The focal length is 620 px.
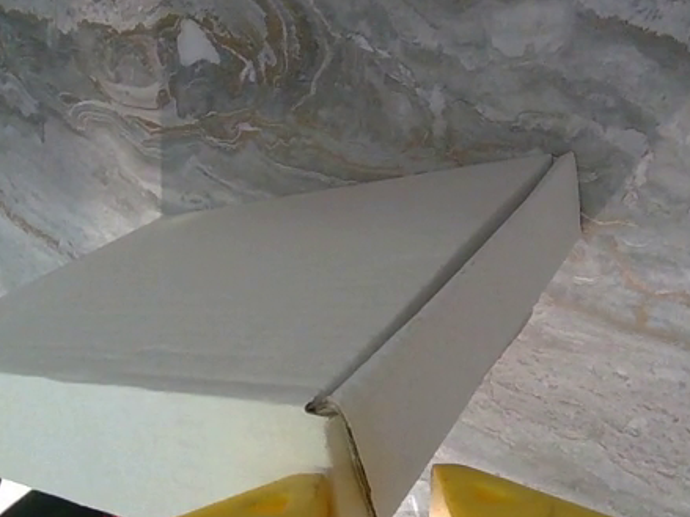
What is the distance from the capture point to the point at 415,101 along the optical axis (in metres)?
0.204

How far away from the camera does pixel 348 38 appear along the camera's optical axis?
0.207 metres

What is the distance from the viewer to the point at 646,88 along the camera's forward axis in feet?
0.537

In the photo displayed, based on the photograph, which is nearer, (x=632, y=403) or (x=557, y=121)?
(x=557, y=121)

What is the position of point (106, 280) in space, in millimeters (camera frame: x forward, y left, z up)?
(208, 80, -7)

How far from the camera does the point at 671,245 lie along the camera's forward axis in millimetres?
179

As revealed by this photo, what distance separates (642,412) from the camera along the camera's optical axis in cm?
20.9

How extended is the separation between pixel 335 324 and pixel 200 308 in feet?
0.153

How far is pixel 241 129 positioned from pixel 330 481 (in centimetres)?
18.4

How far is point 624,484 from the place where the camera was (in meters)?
0.227

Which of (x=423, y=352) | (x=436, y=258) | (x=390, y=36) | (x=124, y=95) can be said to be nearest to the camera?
(x=423, y=352)

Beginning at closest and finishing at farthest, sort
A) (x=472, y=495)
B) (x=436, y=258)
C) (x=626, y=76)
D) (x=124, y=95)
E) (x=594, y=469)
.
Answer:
1. (x=472, y=495)
2. (x=436, y=258)
3. (x=626, y=76)
4. (x=594, y=469)
5. (x=124, y=95)

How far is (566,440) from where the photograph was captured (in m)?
0.233

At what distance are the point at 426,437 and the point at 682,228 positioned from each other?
0.113m

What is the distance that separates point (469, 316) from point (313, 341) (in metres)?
0.035

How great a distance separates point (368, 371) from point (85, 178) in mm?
274

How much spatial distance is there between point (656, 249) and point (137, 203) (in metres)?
0.239

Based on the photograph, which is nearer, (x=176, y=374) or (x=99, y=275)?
(x=176, y=374)

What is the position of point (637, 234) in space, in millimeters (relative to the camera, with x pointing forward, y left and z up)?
(183, -89, 7)

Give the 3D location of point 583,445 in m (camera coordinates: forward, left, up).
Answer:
(0.229, -0.091, -0.072)

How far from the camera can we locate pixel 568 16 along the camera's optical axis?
16.7cm

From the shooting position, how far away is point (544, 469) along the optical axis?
24.6 cm

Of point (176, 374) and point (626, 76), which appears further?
point (626, 76)
